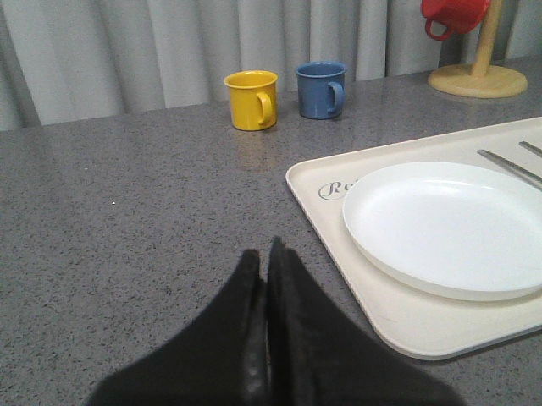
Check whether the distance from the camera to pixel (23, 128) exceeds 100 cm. No
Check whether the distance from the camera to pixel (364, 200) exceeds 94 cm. No
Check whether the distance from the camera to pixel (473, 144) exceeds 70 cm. No
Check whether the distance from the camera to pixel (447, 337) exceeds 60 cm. No
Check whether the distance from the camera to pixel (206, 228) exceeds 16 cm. Yes
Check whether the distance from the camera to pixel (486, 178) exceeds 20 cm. Yes
